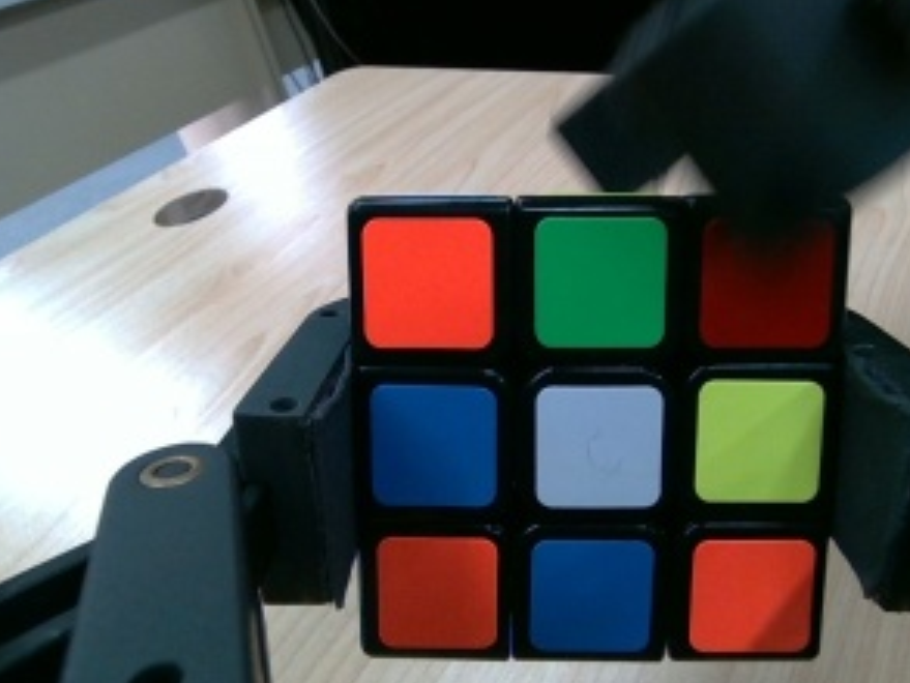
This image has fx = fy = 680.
Does the cube measure less than 3 cm from side to side? -> No.
Distance of the cube from the lens? -> 8.1 cm.
